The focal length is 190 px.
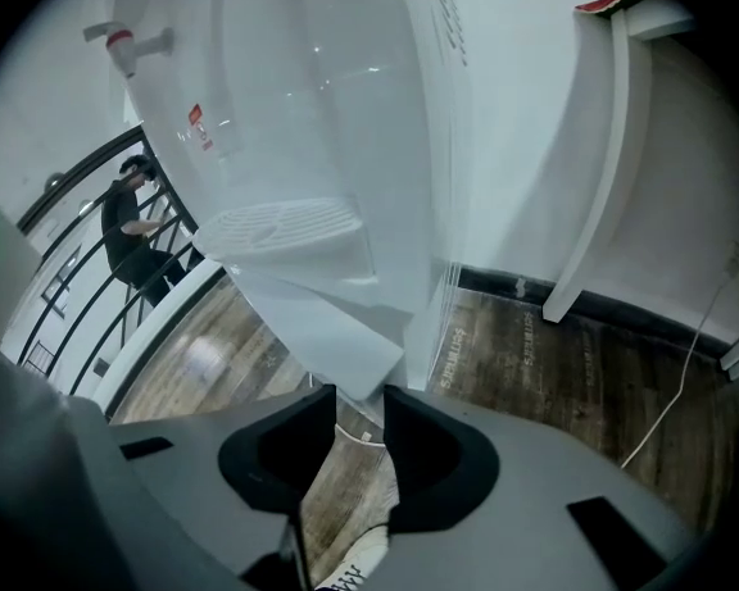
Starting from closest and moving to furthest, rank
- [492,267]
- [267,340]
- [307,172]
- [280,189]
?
[307,172] → [280,189] → [492,267] → [267,340]

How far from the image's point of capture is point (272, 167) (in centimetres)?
11.3

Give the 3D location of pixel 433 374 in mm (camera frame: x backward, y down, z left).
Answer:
(-454, 198, -159)

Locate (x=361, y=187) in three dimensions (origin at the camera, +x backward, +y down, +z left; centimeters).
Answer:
(-7.5, -4.5, 0.3)

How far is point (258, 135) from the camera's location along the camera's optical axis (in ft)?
0.316

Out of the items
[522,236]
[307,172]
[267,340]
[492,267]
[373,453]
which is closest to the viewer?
[307,172]

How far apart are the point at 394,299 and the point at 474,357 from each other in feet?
1.482

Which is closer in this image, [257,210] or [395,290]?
[395,290]

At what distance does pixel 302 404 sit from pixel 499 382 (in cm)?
50.3

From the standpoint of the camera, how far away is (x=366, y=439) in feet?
1.246

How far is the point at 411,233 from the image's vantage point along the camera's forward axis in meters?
0.080

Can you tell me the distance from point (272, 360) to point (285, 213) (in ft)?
1.903

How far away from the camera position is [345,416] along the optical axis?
420 mm

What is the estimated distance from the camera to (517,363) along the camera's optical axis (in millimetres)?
421

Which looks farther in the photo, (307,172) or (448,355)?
(448,355)

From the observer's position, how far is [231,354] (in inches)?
24.01

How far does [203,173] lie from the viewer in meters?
0.153

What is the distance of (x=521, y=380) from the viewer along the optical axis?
39.2 centimetres

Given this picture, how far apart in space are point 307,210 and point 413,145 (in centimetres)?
7.9

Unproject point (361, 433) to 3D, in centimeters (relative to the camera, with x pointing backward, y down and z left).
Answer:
(-38.9, 31.7, 1.7)

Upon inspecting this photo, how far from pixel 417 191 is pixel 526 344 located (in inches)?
23.17

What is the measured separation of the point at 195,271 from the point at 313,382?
3.891 feet

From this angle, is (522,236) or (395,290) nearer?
(395,290)
